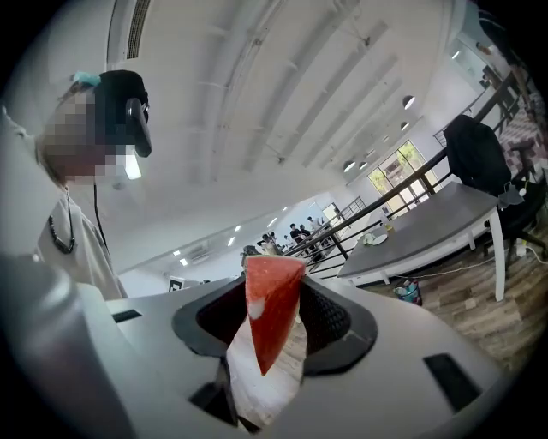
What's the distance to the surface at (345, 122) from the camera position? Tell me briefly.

Along the camera's viewing axis, the surface at (345, 122) is 3.86 m out.

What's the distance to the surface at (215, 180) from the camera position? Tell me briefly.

Along the camera's viewing axis, the surface at (215, 180) is 3.07 m out.

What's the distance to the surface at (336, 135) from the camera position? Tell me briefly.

Along the camera's viewing axis, the surface at (336, 135) is 4.41 m out.

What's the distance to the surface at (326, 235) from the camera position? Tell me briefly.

Along the camera's viewing axis, the surface at (326, 235) is 1.93 m out.

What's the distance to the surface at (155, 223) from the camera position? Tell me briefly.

Along the camera's viewing axis, the surface at (155, 223) is 2.14 m out.

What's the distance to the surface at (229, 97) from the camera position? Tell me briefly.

Along the camera's viewing axis, the surface at (229, 97) is 1.53 m out.

